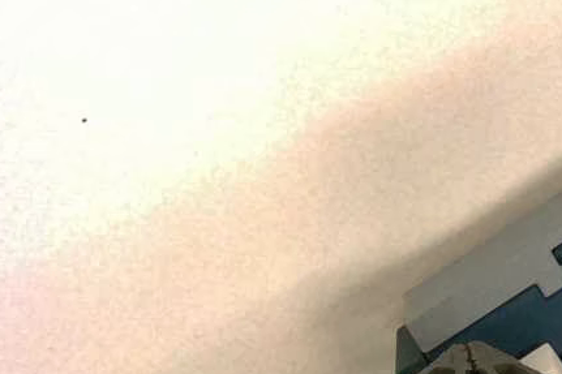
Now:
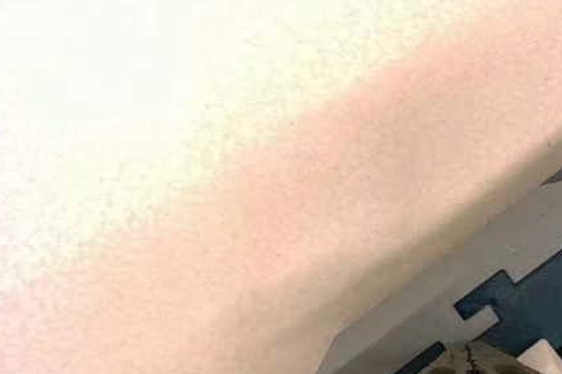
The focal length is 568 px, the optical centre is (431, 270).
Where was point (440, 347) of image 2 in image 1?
[535, 291]
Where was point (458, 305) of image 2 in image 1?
[555, 251]
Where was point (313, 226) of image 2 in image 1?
[388, 188]
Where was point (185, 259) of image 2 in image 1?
[265, 212]
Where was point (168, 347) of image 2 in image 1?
[241, 294]
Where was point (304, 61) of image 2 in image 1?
[392, 32]
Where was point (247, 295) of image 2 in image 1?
[320, 250]
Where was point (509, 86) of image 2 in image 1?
out of view
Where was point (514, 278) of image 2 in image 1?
out of view
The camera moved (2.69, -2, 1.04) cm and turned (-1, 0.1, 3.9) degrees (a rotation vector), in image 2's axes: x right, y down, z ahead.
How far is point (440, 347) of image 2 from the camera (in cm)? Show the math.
In image 1: (535, 291)
Lens distortion: small
Without the rotation = (535, 291) rotated by (1, -0.1, -3.9) degrees = (535, 274)
Shift in x = 535 - 440 = 95 px
Pixels from centre = 535 - 431 = 104 px
Depth = (focal length · move right - pixels from centre · move ahead) / shift = (568 · 2.69 - 104 · 1.04) / 95 = (1527.92 - 108.16) / 95 = 1419.76 / 95 = 14.9 cm
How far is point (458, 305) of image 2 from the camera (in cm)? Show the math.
In image 1: (555, 251)
Lens distortion: small
Without the rotation = (555, 251) rotated by (1, -0.1, -3.9) degrees = (552, 233)
Shift in x = 552 - 458 = 94 px
Pixels from centre = 552 - 431 = 121 px
Depth = (focal length · move right - pixels from centre · move ahead) / shift = (568 · 2.69 - 121 · 1.04) / 94 = (1527.92 - 125.84) / 94 = 1402.08 / 94 = 14.9 cm
